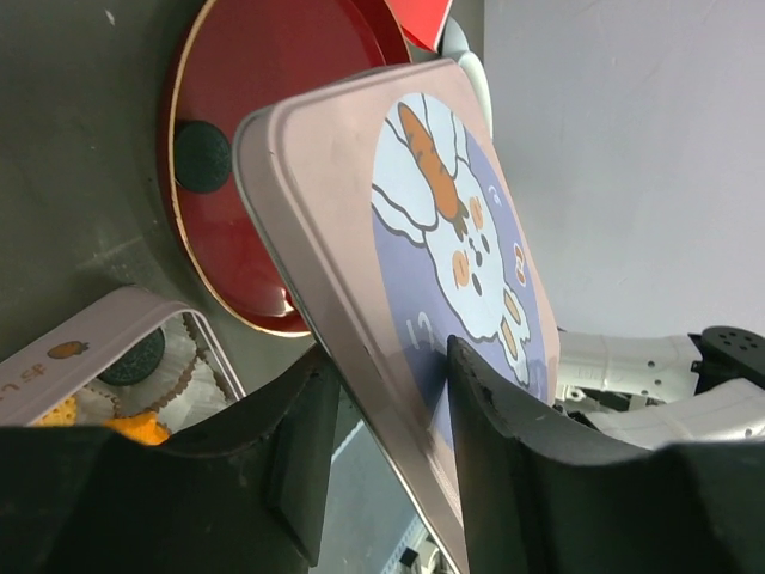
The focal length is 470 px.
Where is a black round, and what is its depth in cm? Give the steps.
Position in the image: (203, 148)
Opposite edges: (202, 121), (202, 193)
Size in pixels = 193 - 121 = 72 px
Physical size ~ 4.5 cm
Depth = focal length * physical size / size in pixels = 470 * 4.5 / 72 = 29.4 cm
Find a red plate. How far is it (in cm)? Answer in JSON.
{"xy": [254, 54], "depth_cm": 32.7}
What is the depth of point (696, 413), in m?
0.41
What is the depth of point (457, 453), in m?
0.13
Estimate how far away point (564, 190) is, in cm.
73.7
